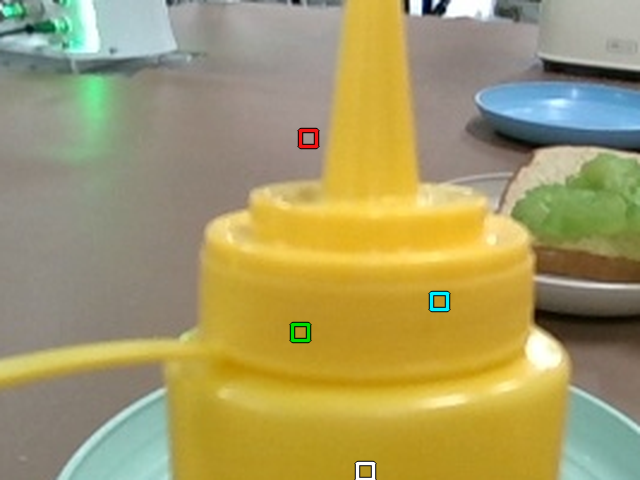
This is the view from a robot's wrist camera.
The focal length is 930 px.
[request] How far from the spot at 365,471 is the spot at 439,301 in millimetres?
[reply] 17 mm.
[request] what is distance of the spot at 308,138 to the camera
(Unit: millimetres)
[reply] 804 mm.
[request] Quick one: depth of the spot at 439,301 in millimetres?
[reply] 90 mm.
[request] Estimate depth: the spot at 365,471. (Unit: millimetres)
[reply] 88 mm.
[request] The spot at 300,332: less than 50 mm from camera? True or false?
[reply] False.
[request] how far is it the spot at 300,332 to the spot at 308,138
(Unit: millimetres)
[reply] 721 mm.
